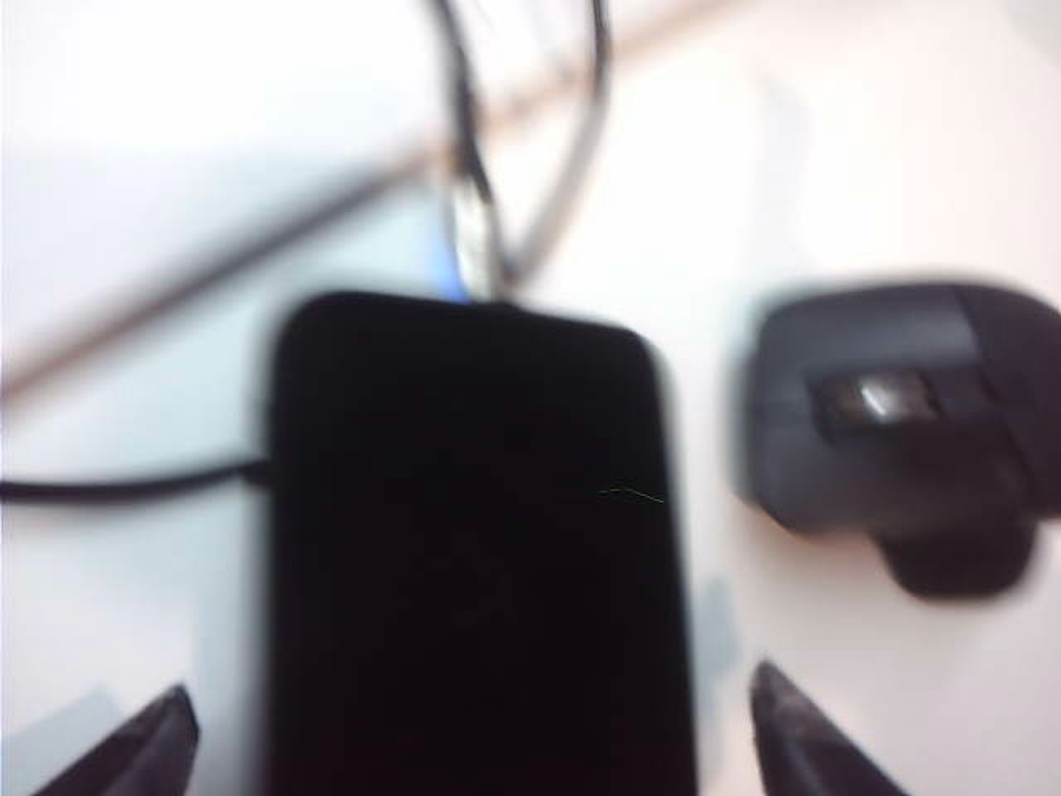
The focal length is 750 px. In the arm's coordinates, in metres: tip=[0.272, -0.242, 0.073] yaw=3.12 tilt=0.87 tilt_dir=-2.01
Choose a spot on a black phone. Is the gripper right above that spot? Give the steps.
Black phone: pixel (476, 597)
Going straight down, the gripper lands at: (394, 675)
Gap right in the picture ≈ 0.014 m
Gap up in the picture ≈ 0.012 m
Picture right, in the arm's axes = (cos(yaw), sin(yaw)) = (cos(3.12), sin(3.12)) = (-1.000, 0.022)
Picture up, in the arm's axes = (-sin(yaw), cos(yaw)) = (-0.022, -1.000)
Move = gap right × picture right + gap up × picture up = 0.014 × (-1.000, 0.022) + 0.012 × (-0.022, -1.000) = (-0.014, -0.012) m
New position = tip + move = (0.272, -0.242) + (-0.014, -0.012) = (0.258, -0.254) m
Distance to move = √((-0.014)² + (-0.012)²) = 0.018 m
Lined up (within 0.02 m)? 0.018 < 0.02, so yes
